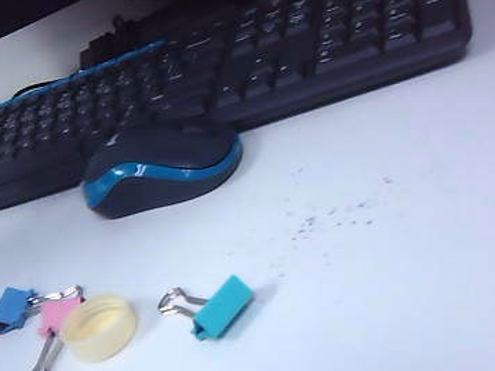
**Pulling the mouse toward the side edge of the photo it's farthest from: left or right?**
right

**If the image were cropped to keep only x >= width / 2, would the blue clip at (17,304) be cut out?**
yes

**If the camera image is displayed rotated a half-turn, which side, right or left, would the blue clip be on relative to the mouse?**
right

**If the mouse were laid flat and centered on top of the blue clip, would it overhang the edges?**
yes

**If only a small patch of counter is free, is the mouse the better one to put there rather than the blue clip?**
no

